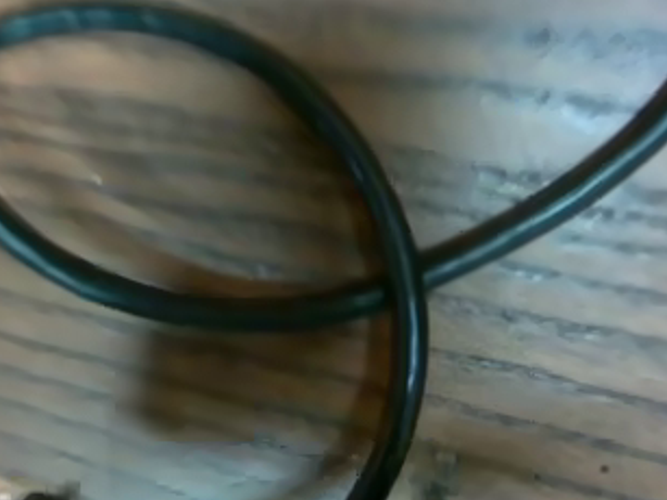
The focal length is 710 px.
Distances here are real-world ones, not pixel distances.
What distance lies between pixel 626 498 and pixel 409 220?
0.053 meters

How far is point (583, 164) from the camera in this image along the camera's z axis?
0.105 metres

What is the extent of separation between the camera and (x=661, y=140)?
103 mm

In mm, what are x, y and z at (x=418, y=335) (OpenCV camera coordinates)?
(12, 13, 105)

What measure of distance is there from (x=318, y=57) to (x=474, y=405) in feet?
0.188

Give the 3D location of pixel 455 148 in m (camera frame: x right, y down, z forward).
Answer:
(0.017, -0.015, 0.106)

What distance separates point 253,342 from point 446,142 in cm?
4.2

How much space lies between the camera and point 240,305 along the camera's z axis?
10.9cm

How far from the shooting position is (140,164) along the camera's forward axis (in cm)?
10.8

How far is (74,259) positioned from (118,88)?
28 mm

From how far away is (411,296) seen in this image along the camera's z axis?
10.4cm

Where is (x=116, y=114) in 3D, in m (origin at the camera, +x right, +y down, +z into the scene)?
(-0.034, -0.021, 0.108)

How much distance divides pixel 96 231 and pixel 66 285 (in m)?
0.010

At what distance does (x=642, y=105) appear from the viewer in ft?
0.341

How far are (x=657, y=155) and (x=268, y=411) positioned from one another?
6.8 centimetres

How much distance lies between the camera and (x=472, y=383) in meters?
0.109

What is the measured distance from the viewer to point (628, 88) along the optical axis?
10.4 centimetres

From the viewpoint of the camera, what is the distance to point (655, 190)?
105 mm
